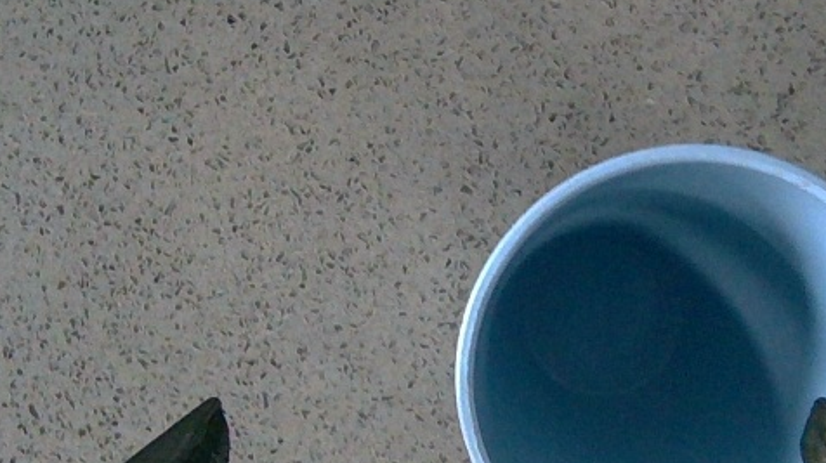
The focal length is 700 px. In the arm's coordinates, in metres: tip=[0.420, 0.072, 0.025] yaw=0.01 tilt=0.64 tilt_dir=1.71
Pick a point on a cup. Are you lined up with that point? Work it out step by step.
Cup: pixel (660, 321)
Spot straight below the gripper: (502, 418)
Gap right in the image: about 0.049 m
Gap up in the image: about 0.022 m
Image right, in the arm's axes = (cos(yaw), sin(yaw)) = (cos(0.01), sin(0.01)) = (1.000, 0.010)
Image up, in the arm's axes = (-sin(yaw), cos(yaw)) = (-0.010, 1.000)
Move = gap right * image right + gap up * image up = 0.049 * (1.000, 0.010) + 0.022 * (-0.010, 1.000) = (0.049, 0.022) m
New position = tip + move = (0.420, 0.072) + (0.049, 0.022) = (0.469, 0.094) m
Distance to move = sqrt(0.049^2 + 0.022^2) = 0.054 m
Lined up (within 0.02 m)? 0.054 >= 0.02, so no
